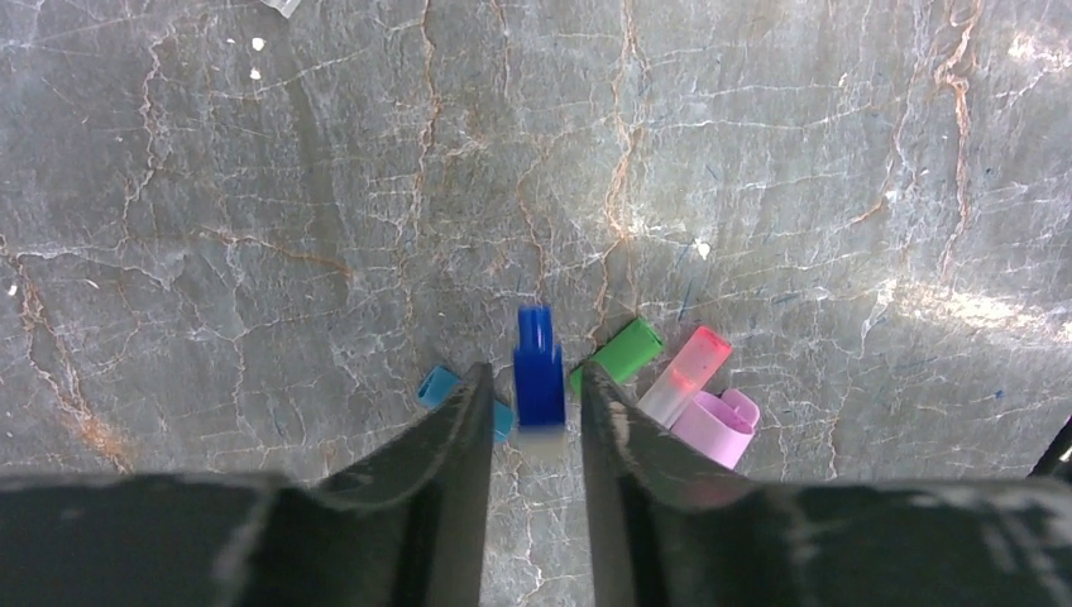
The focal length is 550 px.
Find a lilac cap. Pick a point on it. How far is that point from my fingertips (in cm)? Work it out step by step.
Where the fingertips would meet: at (537, 373), depth ≈ 14.9 cm
Lilac cap: at (716, 423), depth ≈ 16.9 cm
Forward = object depth - fingertip depth = 16.9 - 14.9 = 2.0 cm
Right of the fingertips ≈ 5.5 cm
Down from the fingertips ≈ 1.8 cm
Distance = √(forward² + right² + down²) = √(2.0² + 5.5² + 1.8²) = 6.1 cm
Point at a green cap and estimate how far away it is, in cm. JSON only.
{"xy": [635, 347], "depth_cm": 16.8}
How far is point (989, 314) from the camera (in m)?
0.181
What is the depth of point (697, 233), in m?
0.163
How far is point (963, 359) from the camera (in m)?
0.188
